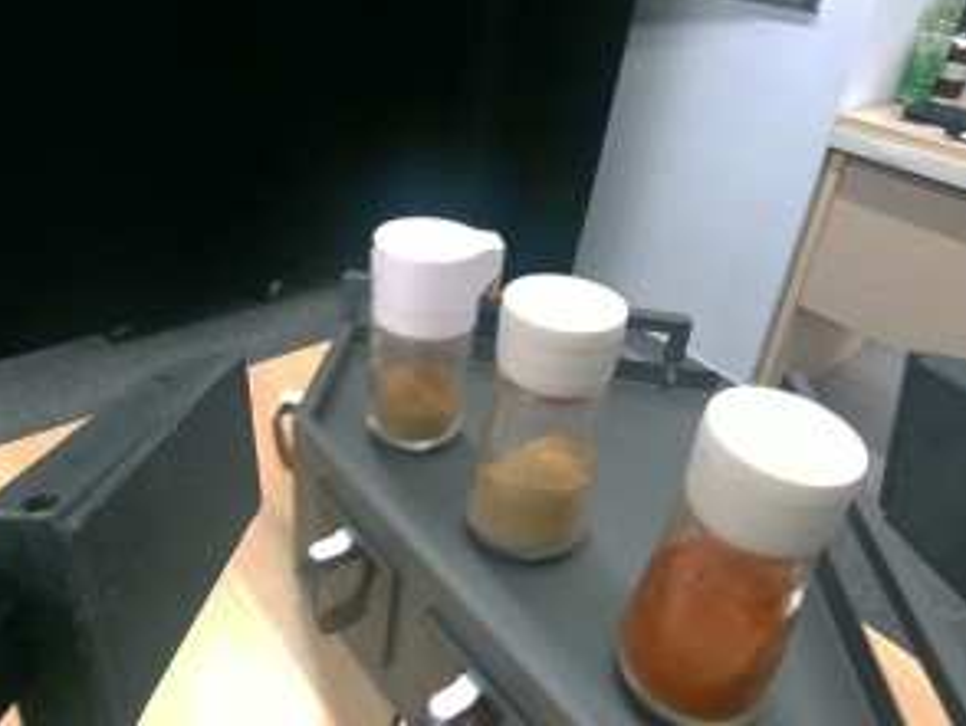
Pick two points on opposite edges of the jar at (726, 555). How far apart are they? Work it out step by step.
True span ≈ 5.2 cm
Endpoints: (665, 531), (802, 585)
Apparent span = √((802 − 665)² + (585 − 531)²) = 147 px
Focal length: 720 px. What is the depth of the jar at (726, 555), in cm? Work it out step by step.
Distance = focal length × true span / apparent span = 720 × 5.2 / 147 = 25.5 cm
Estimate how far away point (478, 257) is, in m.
0.393
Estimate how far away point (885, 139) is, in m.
1.459
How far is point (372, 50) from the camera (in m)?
1.750
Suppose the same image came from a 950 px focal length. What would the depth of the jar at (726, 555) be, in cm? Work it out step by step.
Distance = focal length × true span / apparent span = 950 × 5.2 / 147 = 33.6 cm
